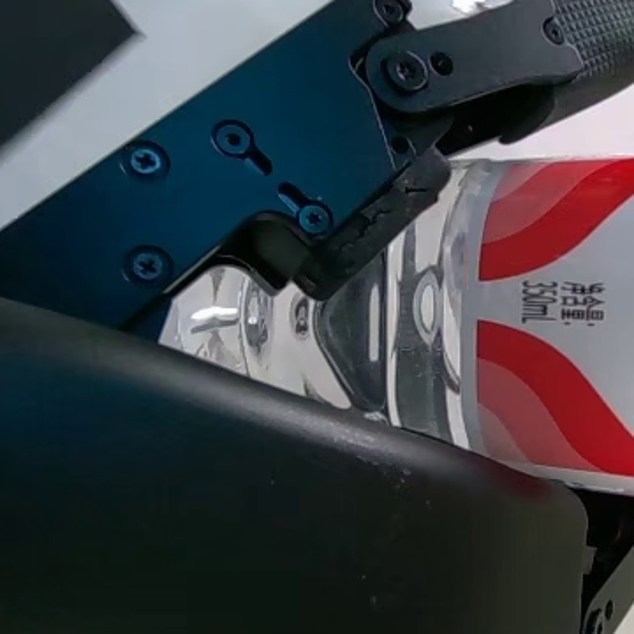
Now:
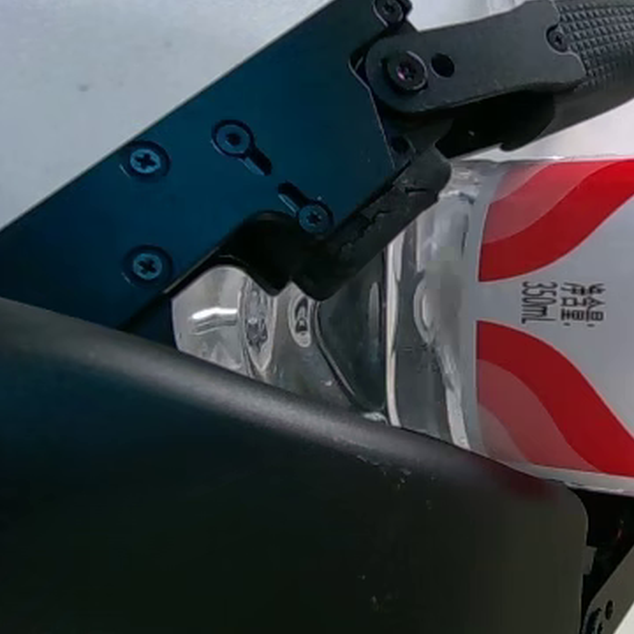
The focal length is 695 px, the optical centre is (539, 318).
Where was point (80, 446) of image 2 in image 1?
on the gripper
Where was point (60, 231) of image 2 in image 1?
on the gripper
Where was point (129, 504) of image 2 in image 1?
on the gripper
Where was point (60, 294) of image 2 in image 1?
on the gripper
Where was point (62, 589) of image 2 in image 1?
on the gripper
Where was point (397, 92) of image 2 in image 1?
on the gripper
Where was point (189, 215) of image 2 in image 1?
on the gripper
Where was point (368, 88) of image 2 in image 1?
on the gripper
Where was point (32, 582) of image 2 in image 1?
on the gripper
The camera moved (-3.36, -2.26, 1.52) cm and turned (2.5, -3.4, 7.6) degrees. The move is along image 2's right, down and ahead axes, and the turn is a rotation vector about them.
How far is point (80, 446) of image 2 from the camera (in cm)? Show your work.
Match in image 1: it moves with the camera, so can't triangulate
Estimated depth ≈ 4.8 cm
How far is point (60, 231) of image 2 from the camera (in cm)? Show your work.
Match in image 1: it moves with the camera, so can't triangulate
Estimated depth ≈ 6.3 cm
